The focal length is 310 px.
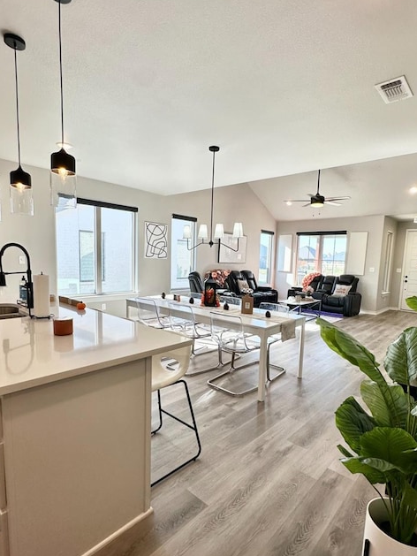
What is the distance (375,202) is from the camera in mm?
7882

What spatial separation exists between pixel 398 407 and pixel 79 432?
4.32 ft

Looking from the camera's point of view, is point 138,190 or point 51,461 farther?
point 138,190

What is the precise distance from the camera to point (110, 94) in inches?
112

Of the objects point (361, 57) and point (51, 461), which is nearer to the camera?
point (51, 461)

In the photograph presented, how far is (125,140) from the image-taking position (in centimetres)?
398

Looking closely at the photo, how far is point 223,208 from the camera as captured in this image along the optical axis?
339 inches

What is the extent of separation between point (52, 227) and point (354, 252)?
7.44 metres

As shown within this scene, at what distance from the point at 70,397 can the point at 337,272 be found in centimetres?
910

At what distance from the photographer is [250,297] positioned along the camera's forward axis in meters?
3.74

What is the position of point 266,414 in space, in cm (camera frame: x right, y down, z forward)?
(53, 125, 277)

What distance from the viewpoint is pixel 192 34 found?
6.75 feet

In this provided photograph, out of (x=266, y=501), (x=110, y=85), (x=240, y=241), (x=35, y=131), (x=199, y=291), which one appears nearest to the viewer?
(x=266, y=501)

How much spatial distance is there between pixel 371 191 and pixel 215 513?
7824 mm

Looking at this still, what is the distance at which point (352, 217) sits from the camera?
879 centimetres

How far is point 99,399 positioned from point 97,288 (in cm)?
513

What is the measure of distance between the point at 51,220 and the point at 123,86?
136 inches

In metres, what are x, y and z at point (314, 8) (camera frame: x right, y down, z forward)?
(0.58, -1.46, 1.80)

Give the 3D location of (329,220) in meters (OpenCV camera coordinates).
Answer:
(3.63, -1.66, 9.36)

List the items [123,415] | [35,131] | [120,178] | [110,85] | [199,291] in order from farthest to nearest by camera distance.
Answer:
1. [199,291]
2. [120,178]
3. [35,131]
4. [110,85]
5. [123,415]

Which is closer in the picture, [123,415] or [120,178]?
[123,415]

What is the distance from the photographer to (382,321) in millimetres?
7358

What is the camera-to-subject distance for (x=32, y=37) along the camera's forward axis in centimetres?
216
